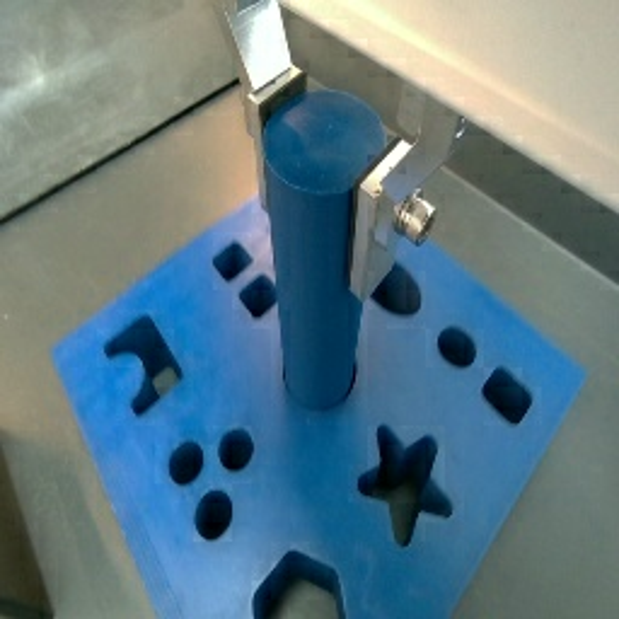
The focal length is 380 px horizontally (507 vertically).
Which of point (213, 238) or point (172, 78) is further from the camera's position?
point (172, 78)

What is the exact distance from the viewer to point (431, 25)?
0.08 meters

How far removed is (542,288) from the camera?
0.30m

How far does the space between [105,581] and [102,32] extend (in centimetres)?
40.6

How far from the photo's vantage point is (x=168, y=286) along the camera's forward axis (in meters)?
0.25

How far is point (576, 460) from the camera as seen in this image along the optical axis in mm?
238

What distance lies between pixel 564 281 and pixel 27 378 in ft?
1.40

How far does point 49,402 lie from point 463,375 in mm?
281

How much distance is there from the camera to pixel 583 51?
0.207 ft

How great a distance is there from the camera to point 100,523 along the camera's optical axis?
230 mm

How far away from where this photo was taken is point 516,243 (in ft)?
1.09

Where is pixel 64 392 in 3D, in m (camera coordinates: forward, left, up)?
(0.274, 0.175, -0.046)

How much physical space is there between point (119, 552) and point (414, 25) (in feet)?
0.81

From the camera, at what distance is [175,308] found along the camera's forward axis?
243 mm

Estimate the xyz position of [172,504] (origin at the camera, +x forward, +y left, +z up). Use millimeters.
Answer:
(185, 64, -72)

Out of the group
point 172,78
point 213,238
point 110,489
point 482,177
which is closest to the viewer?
point 110,489

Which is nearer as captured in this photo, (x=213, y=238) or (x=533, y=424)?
(x=533, y=424)

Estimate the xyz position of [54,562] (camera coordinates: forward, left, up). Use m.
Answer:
(0.221, 0.146, -0.112)

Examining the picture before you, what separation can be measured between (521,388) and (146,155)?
0.39 meters

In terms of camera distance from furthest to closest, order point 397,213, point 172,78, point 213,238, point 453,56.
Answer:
1. point 172,78
2. point 213,238
3. point 397,213
4. point 453,56

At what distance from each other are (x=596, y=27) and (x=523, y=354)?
0.18 metres

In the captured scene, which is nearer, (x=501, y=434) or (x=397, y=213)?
(x=397, y=213)

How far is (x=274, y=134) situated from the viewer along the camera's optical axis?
4.63 inches
